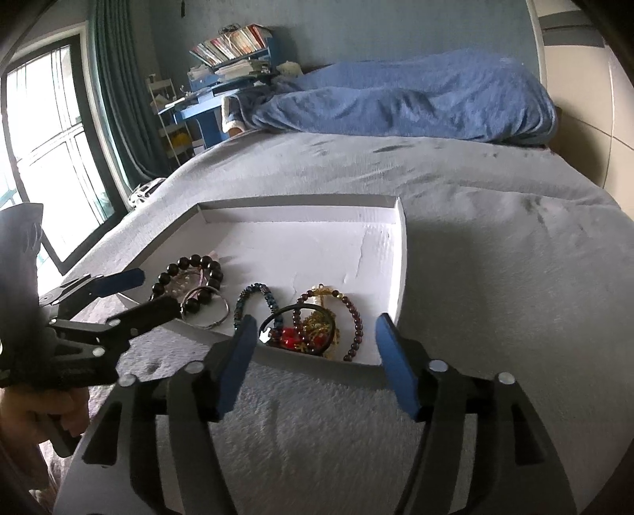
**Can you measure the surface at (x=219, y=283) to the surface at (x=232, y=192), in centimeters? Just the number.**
28.0

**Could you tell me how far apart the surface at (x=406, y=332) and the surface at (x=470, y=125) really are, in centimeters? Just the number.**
80.7

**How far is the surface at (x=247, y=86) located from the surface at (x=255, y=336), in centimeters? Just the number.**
147.5

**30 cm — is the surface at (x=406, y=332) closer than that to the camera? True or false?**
True.

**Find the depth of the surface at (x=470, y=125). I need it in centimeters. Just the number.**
59.8

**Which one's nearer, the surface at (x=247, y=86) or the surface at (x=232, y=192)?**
surface at (x=232, y=192)

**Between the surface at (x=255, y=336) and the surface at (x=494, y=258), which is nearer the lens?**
surface at (x=255, y=336)

